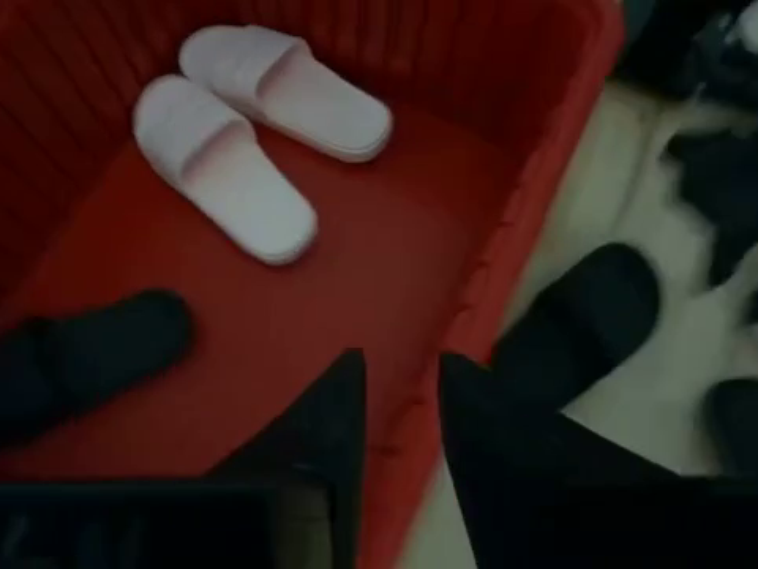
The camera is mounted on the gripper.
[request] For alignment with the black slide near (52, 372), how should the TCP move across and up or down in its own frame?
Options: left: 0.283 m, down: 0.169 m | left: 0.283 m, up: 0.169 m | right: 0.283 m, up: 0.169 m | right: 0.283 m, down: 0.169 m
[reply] left: 0.283 m, down: 0.169 m
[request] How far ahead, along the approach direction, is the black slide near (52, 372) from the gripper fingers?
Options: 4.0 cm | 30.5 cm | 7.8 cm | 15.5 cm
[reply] 30.5 cm
